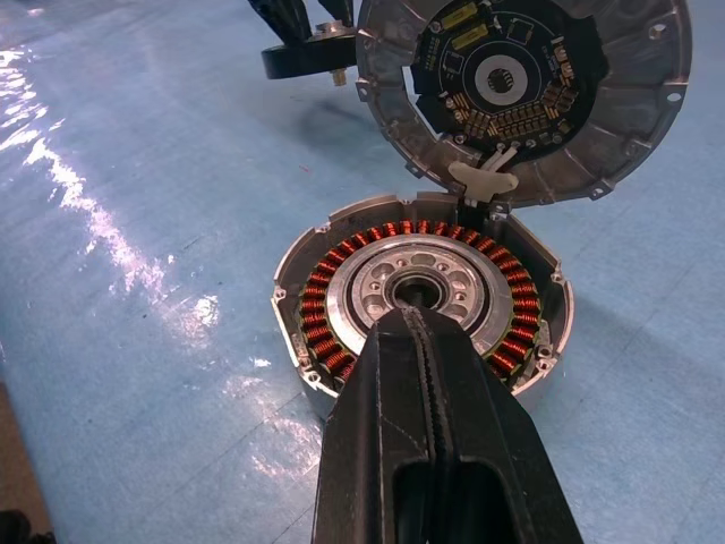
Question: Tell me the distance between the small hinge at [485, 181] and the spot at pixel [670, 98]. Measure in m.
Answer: approx. 0.061 metres

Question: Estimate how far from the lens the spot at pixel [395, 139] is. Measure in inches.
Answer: approx. 6.8 inches

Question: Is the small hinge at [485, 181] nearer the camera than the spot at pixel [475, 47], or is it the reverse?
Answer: the spot at pixel [475, 47]

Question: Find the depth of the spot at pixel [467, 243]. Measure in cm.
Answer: approx. 17.3 centimetres

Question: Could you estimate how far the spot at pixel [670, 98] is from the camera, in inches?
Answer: approx. 4.6 inches

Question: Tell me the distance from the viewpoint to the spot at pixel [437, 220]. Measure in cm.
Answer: approx. 18.7 centimetres

